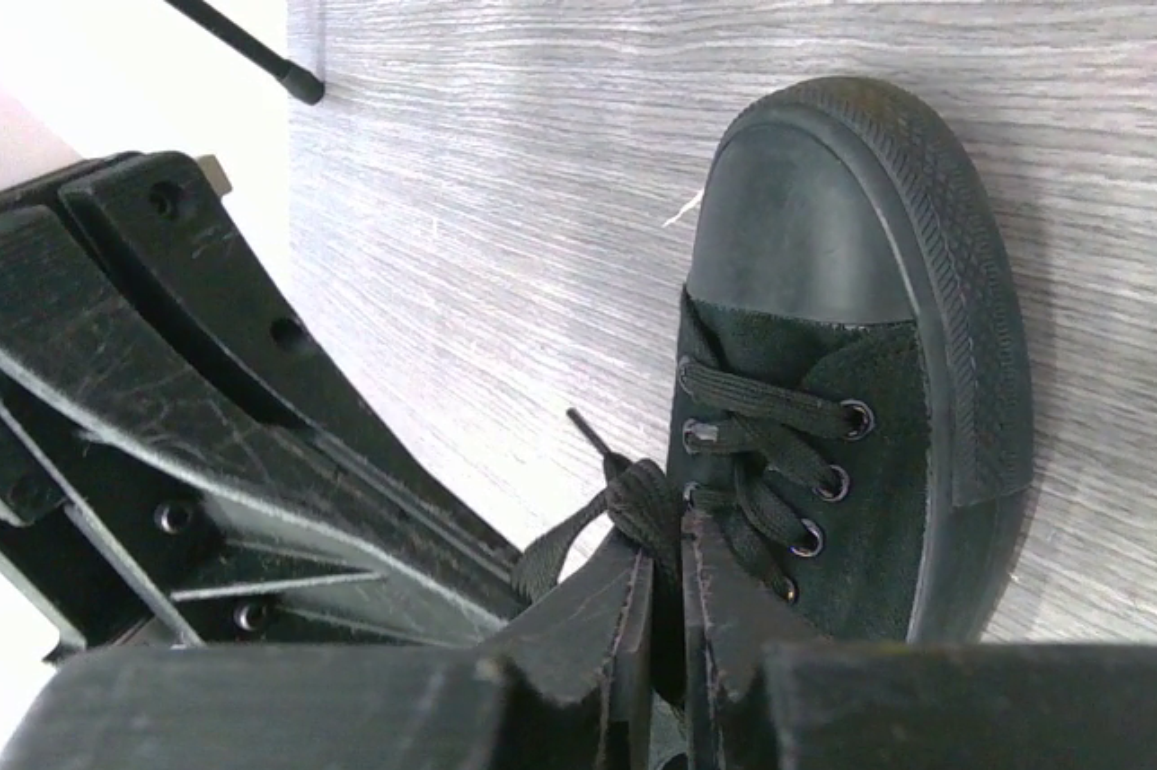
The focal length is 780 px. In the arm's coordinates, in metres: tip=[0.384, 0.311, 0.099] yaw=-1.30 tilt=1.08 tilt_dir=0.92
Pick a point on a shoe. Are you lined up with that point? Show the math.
Shoe: at (850, 444)
Spot straight below the gripper: (809, 495)
Error right in the image ≈ 0.010 m
Error up in the image ≈ 0.013 m
Image right, in the arm's axes = (cos(yaw), sin(yaw)) = (cos(-1.30), sin(-1.30)) = (0.267, -0.964)
Image up, in the arm's axes = (-sin(yaw), cos(yaw)) = (0.964, 0.267)
Move = error right × image right + error up × image up = 0.010 × (0.267, -0.964) + 0.013 × (0.964, 0.267) = (0.015, -0.006) m
Target = tip + move = (0.384, 0.311) + (0.015, -0.006) = (0.399, 0.305) m
Distance to move = √(0.015² + (-0.006)²) = 0.016 m
Lined up (within 0.02 m)? 0.016 < 0.02, so yes
